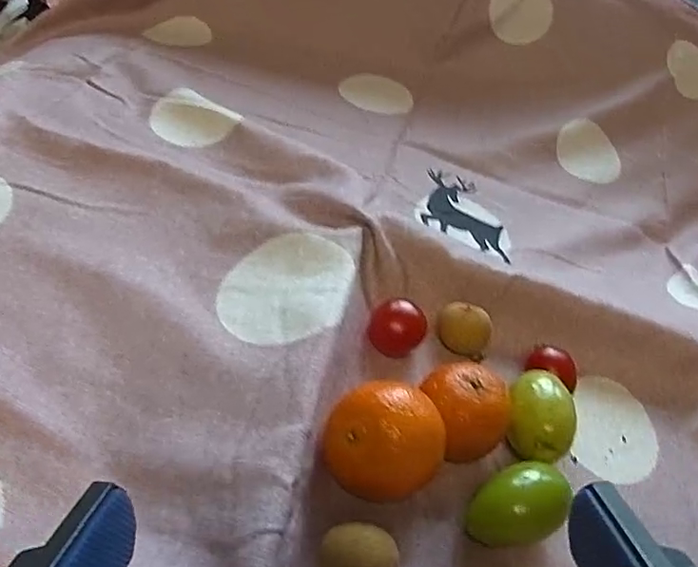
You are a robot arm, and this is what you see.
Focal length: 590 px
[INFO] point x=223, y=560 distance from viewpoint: 15.7 centimeters.
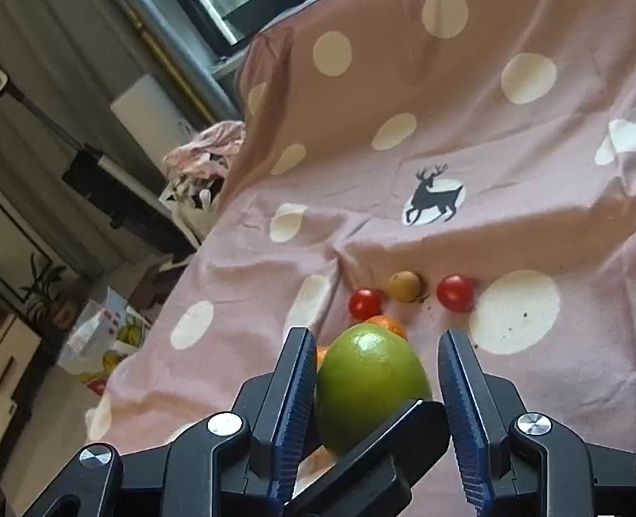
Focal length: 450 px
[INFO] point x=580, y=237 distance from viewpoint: 27.1 centimeters.
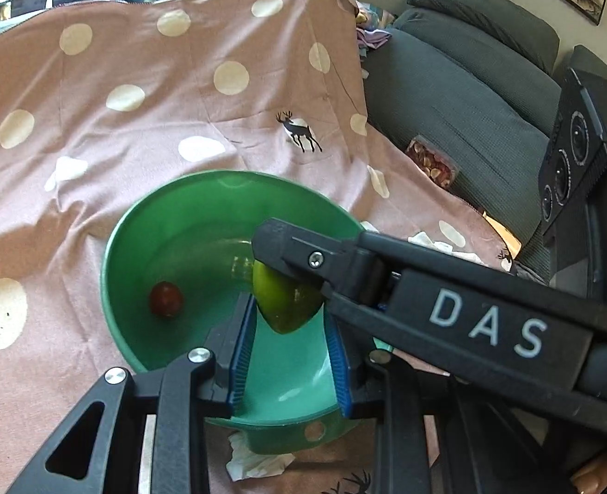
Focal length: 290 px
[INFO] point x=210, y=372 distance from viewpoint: 7.5 centimeters.
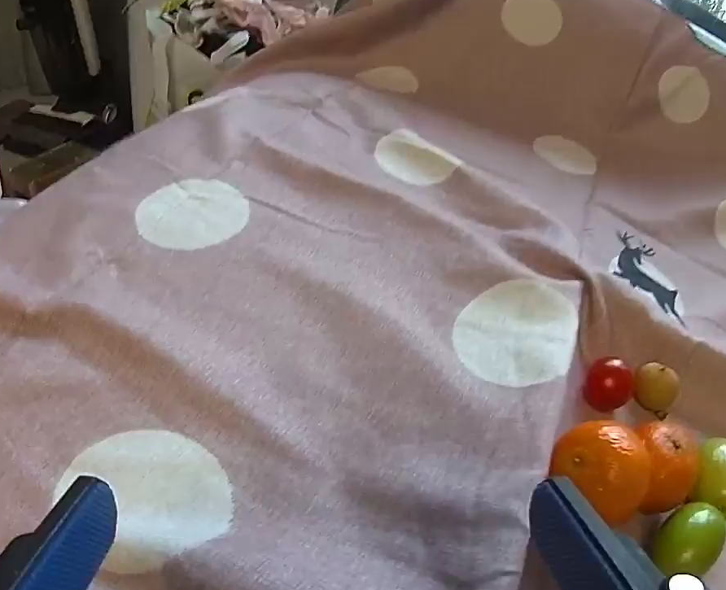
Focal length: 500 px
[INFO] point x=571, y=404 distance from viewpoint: 21.2 centimeters.
